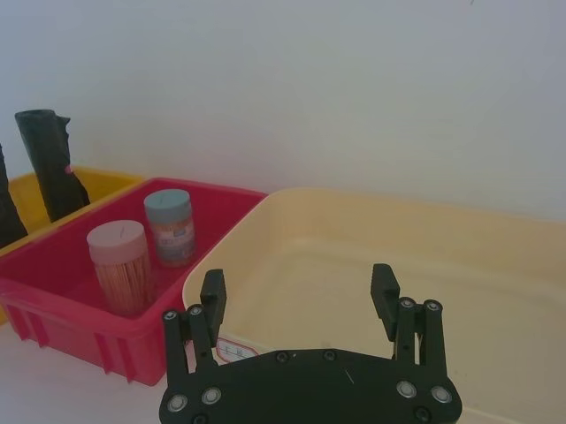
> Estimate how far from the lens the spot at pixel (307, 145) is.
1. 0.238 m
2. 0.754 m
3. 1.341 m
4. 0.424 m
4. 0.424 m
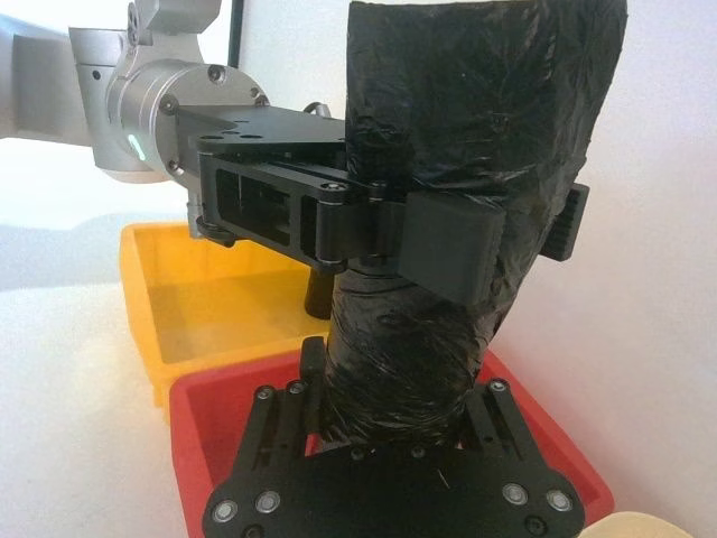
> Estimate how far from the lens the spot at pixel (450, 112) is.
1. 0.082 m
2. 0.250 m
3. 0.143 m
1. 0.082 m
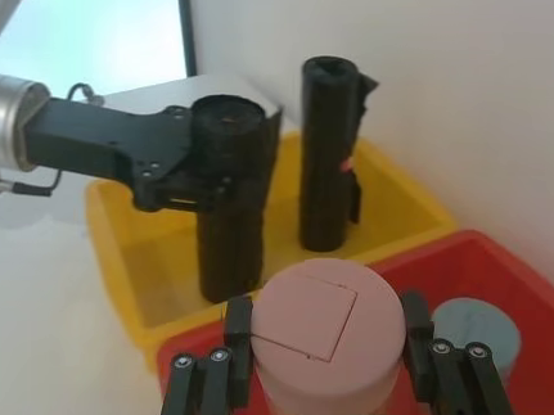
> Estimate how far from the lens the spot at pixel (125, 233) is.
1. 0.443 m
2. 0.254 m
1. 0.443 m
